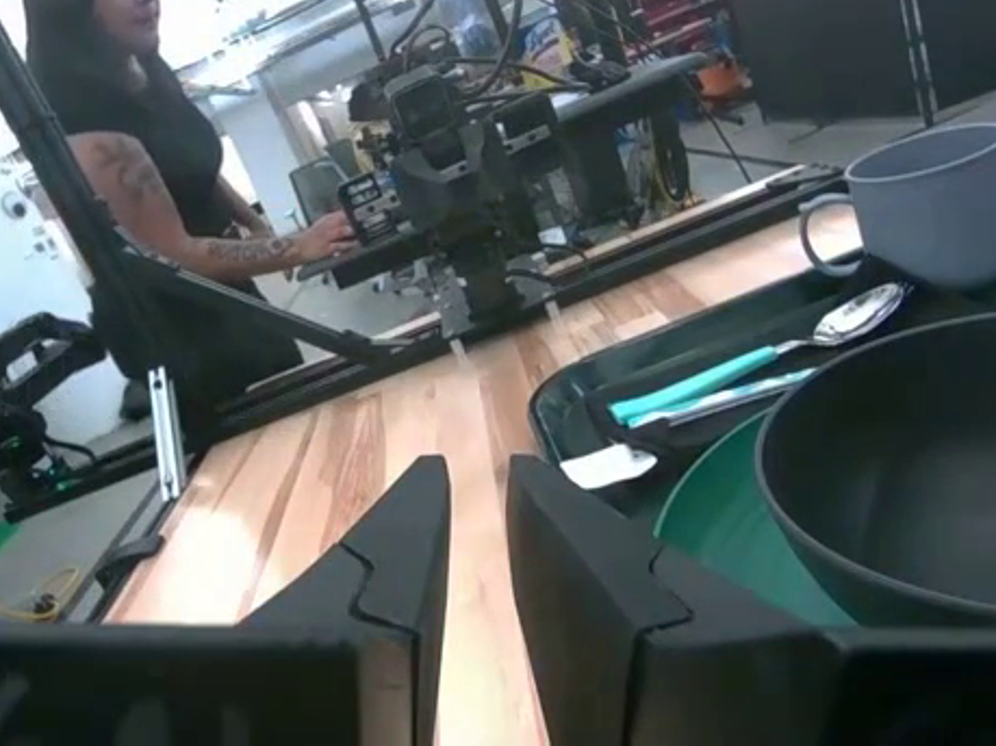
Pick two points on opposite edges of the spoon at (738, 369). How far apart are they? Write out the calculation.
Actual size ~ 19.6 cm
Endpoints: (620, 422), (906, 295)
Apparent size = sqrt((906 - 620)**2 + (422 - 295)**2) = 313 px
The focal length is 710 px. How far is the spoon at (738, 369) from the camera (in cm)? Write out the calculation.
Distance from the camera = focal length * actual size / apparent size = 710 * 19.6 / 313 = 44.5 cm
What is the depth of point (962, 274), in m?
0.44
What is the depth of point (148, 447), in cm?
83.3
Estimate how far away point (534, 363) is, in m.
0.64
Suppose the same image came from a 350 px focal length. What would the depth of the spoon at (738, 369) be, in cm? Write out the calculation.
Distance from the camera = focal length * actual size / apparent size = 350 * 19.6 / 313 = 21.9 cm
